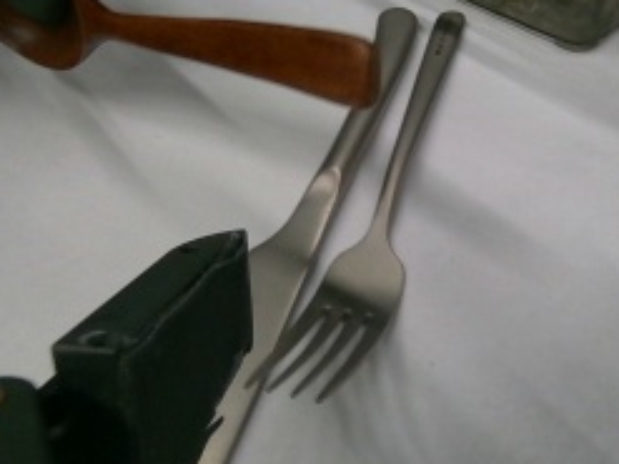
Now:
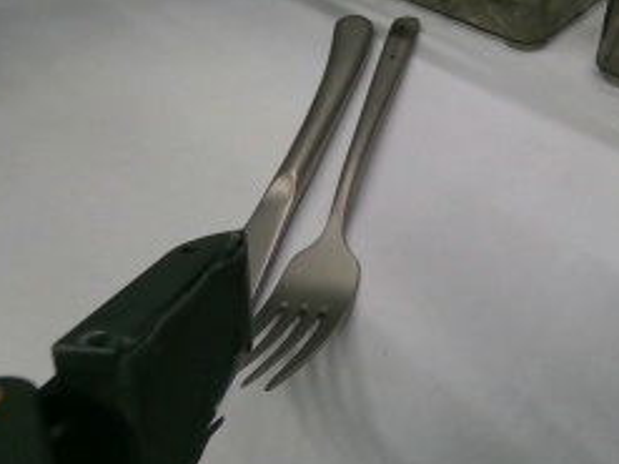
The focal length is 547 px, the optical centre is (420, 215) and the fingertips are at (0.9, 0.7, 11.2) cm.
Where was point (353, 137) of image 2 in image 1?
[398, 134]
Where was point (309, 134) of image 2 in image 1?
[352, 129]
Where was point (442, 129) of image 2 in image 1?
[489, 130]
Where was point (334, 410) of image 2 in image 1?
[378, 421]
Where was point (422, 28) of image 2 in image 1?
[467, 24]
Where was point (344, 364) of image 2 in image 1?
[389, 373]
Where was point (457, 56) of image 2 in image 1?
[504, 54]
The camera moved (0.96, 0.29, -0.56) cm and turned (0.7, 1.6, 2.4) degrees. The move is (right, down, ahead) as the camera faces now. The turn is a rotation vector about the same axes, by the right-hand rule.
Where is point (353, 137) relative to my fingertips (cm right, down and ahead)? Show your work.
Same point in image 1: (398, 134)
Lens distortion: small
Without the rotation = (398, 134) rotated by (-0.7, -1.6, -2.4) degrees = (379, 142)
Disparity in x = 379 - 353 = 26 px
Pixels from centre = 379 - 420 = -41 px
Depth = (focal length * move right - pixels from centre * move ahead) / disparity = (547 * 0.96 - (-41) * (-0.56)) / 26 = (525.12 - 22.96) / 26 = 502.16 / 26 = 19.3 cm
Right of the camera = (x - centre x) * depth / focal length = (353 - 420) * 19.3 / 547 = -2.4 cm
Down from the camera = (y - centre y) * depth / focal length = (137 - 215) * 19.3 / 547 = -2.8 cm
From the fingertips = (right, down, depth) - fingertips = (-2.4, -2.8, 19.3) - (0.9, 0.7, 11.2) = (-3.3, -3.5, 8.1) cm
Between the fingers? no
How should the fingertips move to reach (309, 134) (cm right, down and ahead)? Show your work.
Same point in image 1: (352, 129)
Lens distortion: small
Without the rotation = (352, 129) rotated by (-0.7, -1.6, -2.4) degrees = (333, 139)
Disparity in x = 333 - 309 = 24 px
Pixels from centre = 333 - 420 = -87 px
Depth = (focal length * move right - pixels from centre * move ahead) / disparity = (547 * 0.96 - (-87) * (-0.56)) / 24 = (525.12 - 48.72) / 24 = 476.4 / 24 = 19.8 cm
Right of the camera = (x - centre x) * depth / focal length = (309 - 420) * 19.8 / 547 = -4.0 cm
Down from the camera = (y - centre y) * depth / focal length = (134 - 215) * 19.8 / 547 = -2.9 cm
From the fingertips = (right, down, depth) - fingertips = (-4.0, -2.9, 19.8) - (0.9, 0.7, 11.2) = (-4.9, -3.6, 8.6) cm
Between the fingers? no
